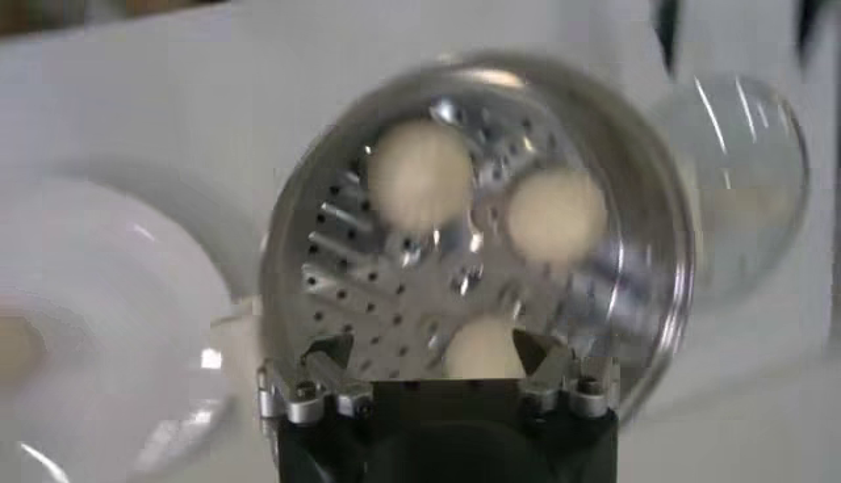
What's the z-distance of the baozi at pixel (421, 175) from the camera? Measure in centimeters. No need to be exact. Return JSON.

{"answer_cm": 29}

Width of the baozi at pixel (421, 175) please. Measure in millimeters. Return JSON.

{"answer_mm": 73}

